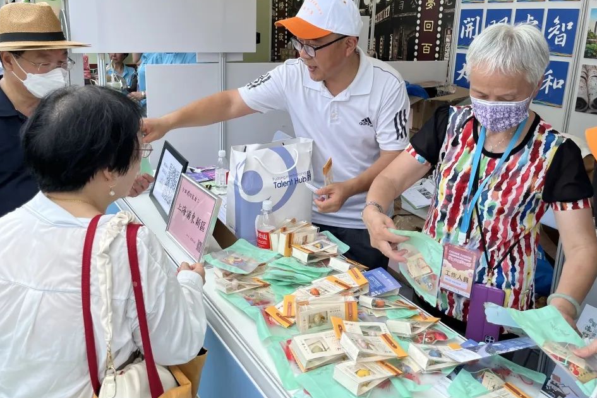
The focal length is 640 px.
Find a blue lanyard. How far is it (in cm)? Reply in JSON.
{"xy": [487, 180], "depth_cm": 170.9}
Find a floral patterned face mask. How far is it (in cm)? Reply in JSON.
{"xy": [500, 114], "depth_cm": 165.2}
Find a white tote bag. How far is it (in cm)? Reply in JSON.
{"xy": [268, 182], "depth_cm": 197.8}
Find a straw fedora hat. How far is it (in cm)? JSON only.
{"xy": [30, 28], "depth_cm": 207.0}
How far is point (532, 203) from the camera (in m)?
1.682
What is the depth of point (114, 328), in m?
1.295
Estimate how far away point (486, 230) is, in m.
1.716
